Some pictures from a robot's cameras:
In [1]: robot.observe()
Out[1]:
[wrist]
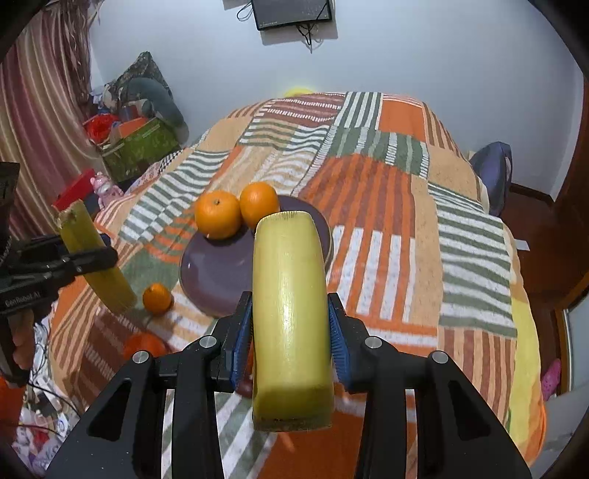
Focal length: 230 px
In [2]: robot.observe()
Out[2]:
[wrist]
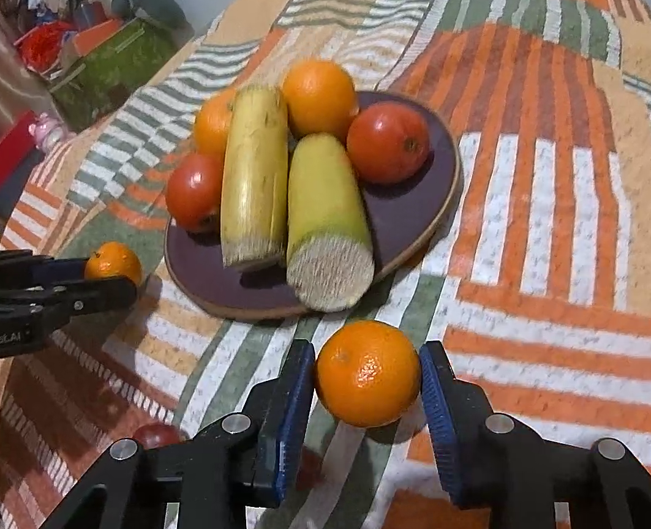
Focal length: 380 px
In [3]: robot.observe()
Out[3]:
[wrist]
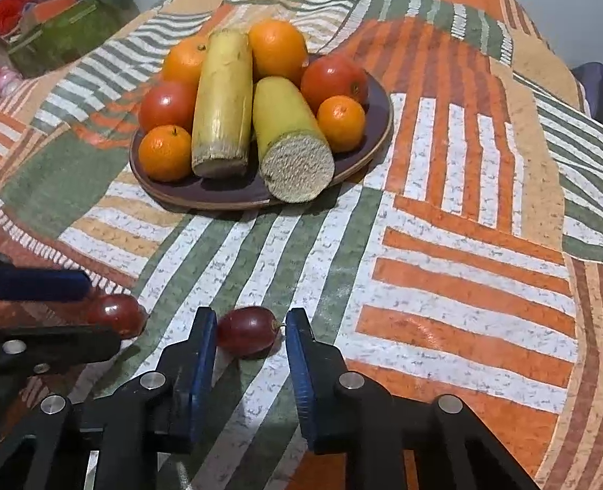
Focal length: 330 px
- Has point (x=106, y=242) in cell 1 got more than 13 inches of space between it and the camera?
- No
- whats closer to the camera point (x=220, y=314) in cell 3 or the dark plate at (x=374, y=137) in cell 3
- Point (x=220, y=314) in cell 3
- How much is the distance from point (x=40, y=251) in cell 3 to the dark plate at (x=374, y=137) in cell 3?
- Around 9.2 inches
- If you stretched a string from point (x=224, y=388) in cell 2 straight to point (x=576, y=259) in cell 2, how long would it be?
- Around 7.0 inches
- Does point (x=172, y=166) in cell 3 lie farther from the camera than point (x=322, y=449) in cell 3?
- Yes
